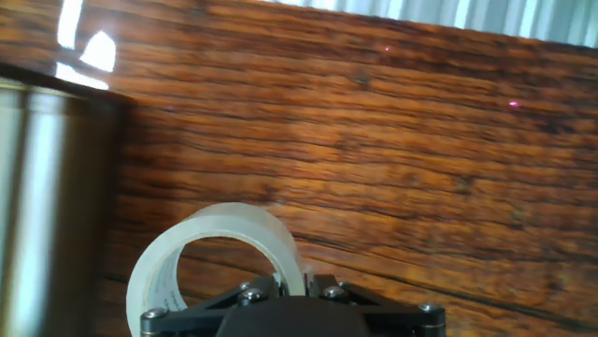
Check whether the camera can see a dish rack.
no
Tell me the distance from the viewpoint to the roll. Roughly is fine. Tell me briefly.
It's 20 inches away.
